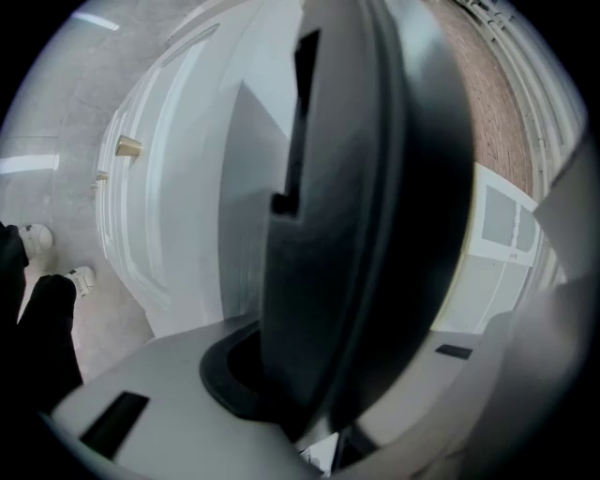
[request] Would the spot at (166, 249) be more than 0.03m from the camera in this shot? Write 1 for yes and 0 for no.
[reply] 1
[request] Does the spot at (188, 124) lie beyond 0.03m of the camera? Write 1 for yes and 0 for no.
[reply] 1
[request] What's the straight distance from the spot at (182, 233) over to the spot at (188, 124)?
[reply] 0.076m
